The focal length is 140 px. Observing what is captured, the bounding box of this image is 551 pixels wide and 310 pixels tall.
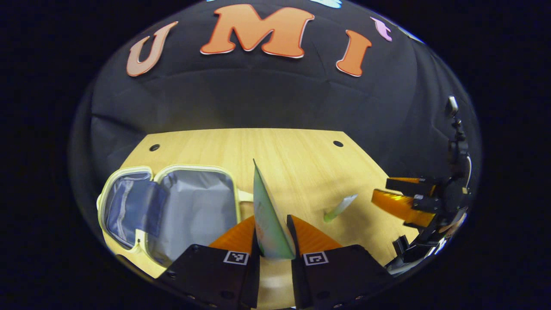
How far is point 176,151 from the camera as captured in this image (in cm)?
42.3

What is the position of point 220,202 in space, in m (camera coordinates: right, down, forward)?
(-0.129, 0.120, 0.294)

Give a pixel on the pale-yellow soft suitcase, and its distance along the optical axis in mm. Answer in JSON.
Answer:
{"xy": [172, 211], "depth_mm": 242}

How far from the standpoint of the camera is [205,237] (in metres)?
0.22

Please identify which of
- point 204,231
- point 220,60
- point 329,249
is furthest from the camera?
point 220,60

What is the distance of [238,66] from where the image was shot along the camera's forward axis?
0.37 meters

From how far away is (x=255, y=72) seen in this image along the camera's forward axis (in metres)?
0.40

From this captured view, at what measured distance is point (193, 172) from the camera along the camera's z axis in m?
0.30

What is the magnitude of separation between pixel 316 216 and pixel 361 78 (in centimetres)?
60.1

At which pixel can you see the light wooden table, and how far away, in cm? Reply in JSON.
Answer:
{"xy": [292, 150], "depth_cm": 50.6}

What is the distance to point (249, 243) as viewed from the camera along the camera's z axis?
7.9cm

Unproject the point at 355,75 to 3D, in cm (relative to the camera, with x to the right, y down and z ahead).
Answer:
(32.6, -37.7, 39.0)

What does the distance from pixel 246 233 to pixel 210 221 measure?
0.22 m

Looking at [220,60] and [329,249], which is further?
[220,60]

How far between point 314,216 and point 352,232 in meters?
0.12

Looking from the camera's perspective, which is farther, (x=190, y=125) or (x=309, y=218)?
(x=190, y=125)

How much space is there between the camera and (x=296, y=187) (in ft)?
1.23

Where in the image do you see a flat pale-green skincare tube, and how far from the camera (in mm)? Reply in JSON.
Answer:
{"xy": [269, 219], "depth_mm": 91}

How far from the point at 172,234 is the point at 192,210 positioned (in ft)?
0.30

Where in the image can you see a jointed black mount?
[459,135]

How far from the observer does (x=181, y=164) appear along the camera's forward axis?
38.1cm
